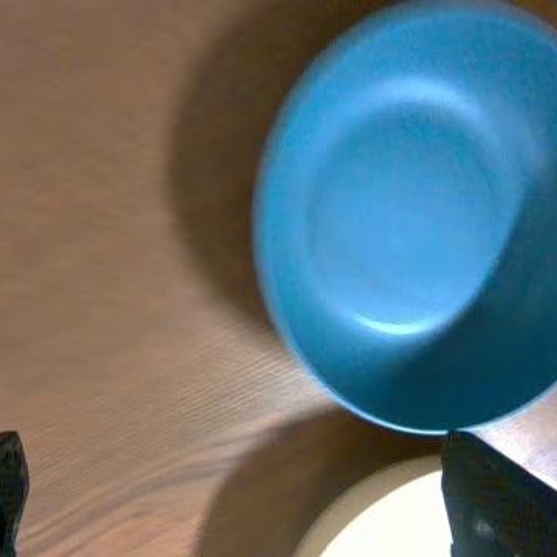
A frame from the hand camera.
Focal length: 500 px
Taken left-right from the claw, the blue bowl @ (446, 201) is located 126 mm to the right.
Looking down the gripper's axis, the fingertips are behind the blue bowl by 207 mm.
